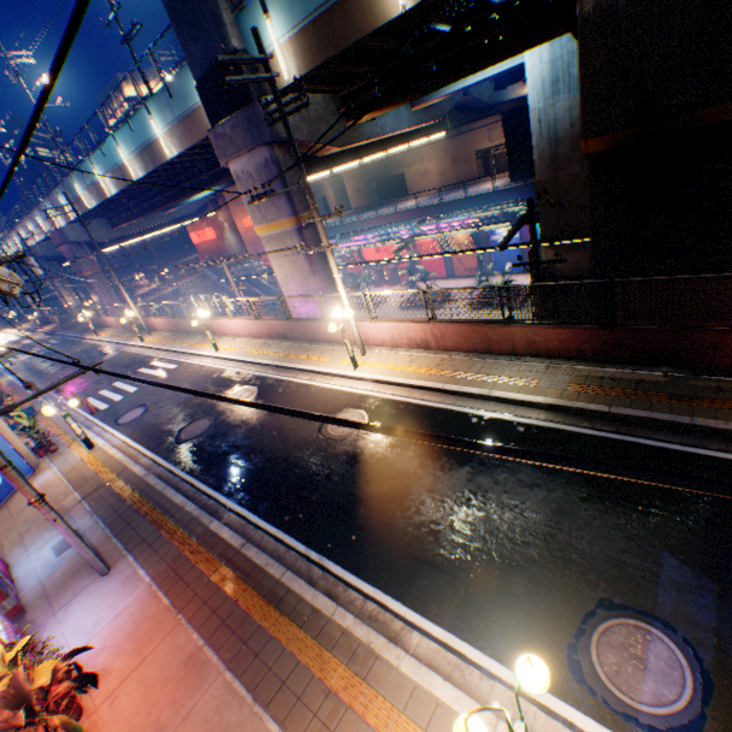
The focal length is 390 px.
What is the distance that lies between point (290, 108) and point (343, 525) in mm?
15078

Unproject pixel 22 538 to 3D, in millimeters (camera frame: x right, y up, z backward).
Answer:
(-9688, -4879, -10780)

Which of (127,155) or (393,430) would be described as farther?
(127,155)

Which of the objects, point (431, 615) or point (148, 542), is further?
point (148, 542)

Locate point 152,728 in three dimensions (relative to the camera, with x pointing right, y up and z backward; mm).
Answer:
(-3150, -5356, -5639)

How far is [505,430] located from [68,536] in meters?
9.83

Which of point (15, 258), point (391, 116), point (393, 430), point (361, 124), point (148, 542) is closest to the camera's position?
point (393, 430)

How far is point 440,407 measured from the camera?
10.7 meters

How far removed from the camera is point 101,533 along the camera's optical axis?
9932mm

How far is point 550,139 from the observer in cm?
1744

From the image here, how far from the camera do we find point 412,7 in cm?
1039

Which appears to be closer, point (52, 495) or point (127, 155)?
point (52, 495)

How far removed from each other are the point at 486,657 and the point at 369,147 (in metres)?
21.7

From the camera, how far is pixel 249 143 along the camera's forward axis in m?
15.4

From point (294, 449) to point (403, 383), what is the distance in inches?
152

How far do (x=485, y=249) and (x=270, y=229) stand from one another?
35.7ft

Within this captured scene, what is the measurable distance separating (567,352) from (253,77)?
11033mm

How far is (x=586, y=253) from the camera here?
18996mm

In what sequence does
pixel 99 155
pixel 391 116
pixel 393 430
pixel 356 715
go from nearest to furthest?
1. pixel 393 430
2. pixel 356 715
3. pixel 391 116
4. pixel 99 155

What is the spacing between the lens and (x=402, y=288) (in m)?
40.3

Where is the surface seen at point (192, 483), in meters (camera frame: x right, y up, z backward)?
(-5.02, -3.39, -11.06)

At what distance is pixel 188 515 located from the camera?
9544 mm

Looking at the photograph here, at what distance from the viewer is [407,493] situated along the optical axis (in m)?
8.40
